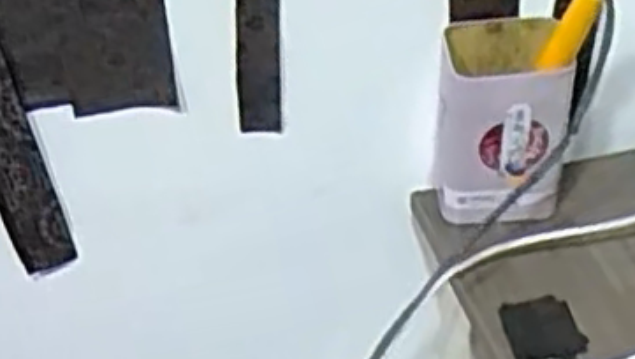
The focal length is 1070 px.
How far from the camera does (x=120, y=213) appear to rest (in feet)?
2.31

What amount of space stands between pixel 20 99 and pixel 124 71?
64 mm

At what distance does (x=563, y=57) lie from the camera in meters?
0.62

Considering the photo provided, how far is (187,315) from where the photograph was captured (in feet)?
2.50

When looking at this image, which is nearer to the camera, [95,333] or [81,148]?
[81,148]

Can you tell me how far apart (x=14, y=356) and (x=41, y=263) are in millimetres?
104

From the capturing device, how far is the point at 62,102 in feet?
2.11

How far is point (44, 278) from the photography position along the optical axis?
723 mm

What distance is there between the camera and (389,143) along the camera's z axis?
2.347ft

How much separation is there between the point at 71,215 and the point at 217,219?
0.319 feet

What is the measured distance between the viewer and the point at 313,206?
2.410 ft

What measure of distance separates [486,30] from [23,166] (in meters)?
0.30

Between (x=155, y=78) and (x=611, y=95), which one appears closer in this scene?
(x=155, y=78)

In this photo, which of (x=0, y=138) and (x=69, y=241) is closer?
(x=0, y=138)

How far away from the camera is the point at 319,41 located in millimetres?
662

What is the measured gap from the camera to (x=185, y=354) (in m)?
0.78

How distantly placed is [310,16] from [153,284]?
0.729ft

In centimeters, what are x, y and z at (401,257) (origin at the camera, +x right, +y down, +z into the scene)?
(5.8, 5.4, 76.0)

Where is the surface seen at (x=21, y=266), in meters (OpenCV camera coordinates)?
(-0.201, 0.060, 0.722)

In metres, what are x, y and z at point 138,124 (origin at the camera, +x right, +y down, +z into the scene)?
(-0.112, -0.034, 0.665)

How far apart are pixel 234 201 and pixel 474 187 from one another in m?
0.16
